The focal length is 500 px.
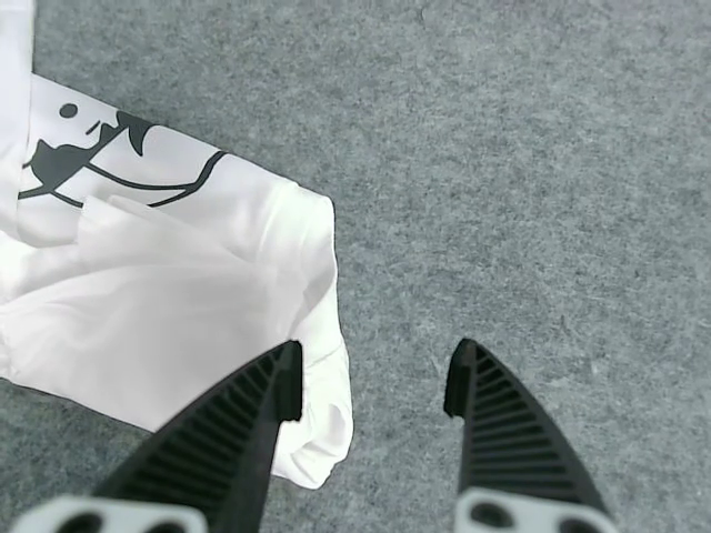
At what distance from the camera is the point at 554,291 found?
0.755 feet

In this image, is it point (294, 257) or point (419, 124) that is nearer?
point (294, 257)

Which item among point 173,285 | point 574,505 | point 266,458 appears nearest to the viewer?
point 574,505

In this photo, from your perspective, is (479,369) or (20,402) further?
(20,402)

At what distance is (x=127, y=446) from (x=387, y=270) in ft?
0.435

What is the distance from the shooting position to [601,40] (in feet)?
0.911

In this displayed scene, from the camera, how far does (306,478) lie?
0.619 feet

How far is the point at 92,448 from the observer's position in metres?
0.206

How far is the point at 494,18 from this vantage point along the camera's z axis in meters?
0.283

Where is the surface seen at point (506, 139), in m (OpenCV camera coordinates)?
(0.073, -0.065, 0.257)

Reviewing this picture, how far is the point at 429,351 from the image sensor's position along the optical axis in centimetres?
22.0

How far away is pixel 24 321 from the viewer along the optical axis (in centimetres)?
19.8

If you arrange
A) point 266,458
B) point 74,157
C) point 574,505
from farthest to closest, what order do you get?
point 74,157 > point 266,458 > point 574,505

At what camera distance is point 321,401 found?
193mm

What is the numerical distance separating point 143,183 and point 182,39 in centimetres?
9.9

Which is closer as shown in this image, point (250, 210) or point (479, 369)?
point (479, 369)

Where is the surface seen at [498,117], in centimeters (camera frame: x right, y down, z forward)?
(7.0, -7.8, 26.2)

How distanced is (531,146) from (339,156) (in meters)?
0.098

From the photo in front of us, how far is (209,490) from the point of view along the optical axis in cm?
8.2

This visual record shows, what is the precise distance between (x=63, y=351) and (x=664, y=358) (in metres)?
0.251

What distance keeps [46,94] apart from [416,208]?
195 mm

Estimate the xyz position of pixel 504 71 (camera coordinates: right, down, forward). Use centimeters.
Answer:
(7.6, -10.5, 27.2)

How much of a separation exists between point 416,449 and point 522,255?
0.101 metres
